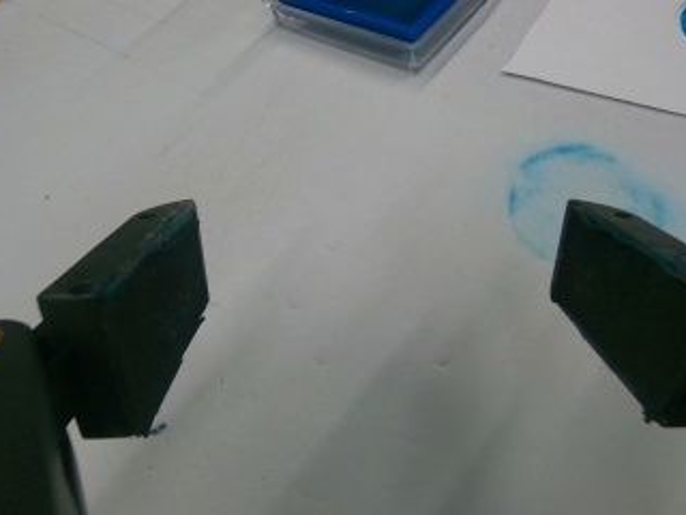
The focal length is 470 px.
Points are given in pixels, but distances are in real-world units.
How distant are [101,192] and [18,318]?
5.9 centimetres

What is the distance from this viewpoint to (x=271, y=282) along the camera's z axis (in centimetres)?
15.8

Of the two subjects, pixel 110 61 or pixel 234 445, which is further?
pixel 110 61

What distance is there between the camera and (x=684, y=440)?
10.8cm

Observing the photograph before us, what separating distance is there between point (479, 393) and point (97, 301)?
97 millimetres

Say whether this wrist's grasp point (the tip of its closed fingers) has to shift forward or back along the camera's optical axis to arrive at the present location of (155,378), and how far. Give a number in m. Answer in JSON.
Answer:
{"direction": "back", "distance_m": 0.026}

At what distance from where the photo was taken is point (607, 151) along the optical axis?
15.4 centimetres

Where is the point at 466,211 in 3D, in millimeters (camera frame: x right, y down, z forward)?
(41, -15, 155)

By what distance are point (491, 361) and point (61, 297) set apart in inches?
4.11

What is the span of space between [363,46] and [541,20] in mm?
76

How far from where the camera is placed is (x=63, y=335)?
2.72 inches

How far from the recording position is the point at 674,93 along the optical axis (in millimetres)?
159

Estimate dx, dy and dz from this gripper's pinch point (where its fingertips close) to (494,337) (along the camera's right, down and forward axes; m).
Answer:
(0.035, 0.027, 0.024)

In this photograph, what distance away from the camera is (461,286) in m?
0.141

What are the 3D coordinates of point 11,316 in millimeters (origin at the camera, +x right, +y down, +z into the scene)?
(-123, 22, 176)

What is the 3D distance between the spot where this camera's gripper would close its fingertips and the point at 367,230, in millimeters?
52

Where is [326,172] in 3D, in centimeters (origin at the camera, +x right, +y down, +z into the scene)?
(-0.6, -3.2, 17.7)

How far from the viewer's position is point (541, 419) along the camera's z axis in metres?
0.118

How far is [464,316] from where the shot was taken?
0.448 ft

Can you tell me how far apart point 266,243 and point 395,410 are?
0.074m

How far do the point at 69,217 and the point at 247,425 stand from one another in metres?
0.125

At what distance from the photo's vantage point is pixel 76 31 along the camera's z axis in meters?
0.280

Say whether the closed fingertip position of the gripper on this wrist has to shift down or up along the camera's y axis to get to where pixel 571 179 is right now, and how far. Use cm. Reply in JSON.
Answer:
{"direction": "up", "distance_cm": 2.1}

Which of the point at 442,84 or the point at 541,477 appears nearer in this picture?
the point at 541,477

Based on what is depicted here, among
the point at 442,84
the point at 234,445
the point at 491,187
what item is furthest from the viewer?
the point at 442,84

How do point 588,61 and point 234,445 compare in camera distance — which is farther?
point 588,61

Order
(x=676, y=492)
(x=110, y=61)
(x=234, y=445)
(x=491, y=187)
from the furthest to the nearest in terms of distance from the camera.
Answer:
(x=110, y=61) > (x=491, y=187) > (x=234, y=445) > (x=676, y=492)
